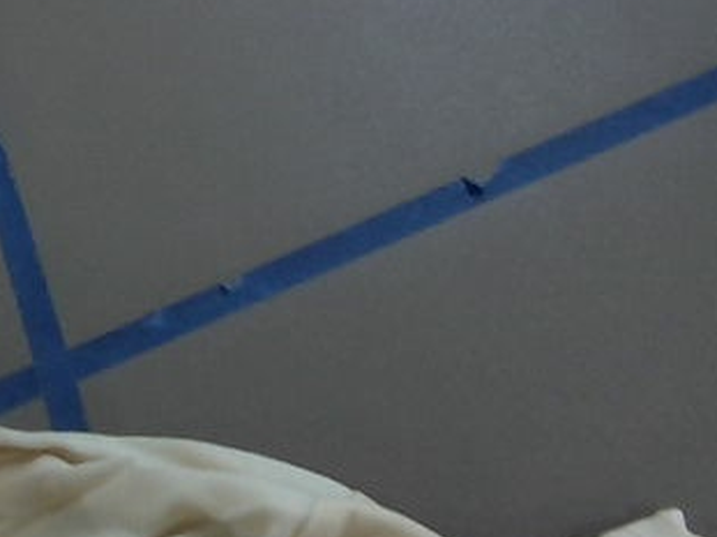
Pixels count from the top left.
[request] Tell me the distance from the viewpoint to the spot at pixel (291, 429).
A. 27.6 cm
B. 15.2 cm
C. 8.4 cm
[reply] A. 27.6 cm
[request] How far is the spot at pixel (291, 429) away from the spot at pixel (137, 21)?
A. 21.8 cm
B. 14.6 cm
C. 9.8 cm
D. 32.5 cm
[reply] B. 14.6 cm
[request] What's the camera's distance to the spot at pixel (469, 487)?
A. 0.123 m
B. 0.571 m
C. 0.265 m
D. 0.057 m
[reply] C. 0.265 m
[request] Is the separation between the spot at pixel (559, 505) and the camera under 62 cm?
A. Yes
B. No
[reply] A. Yes
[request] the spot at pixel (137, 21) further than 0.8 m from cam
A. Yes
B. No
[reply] B. No
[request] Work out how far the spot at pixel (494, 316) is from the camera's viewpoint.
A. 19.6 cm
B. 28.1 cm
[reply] B. 28.1 cm
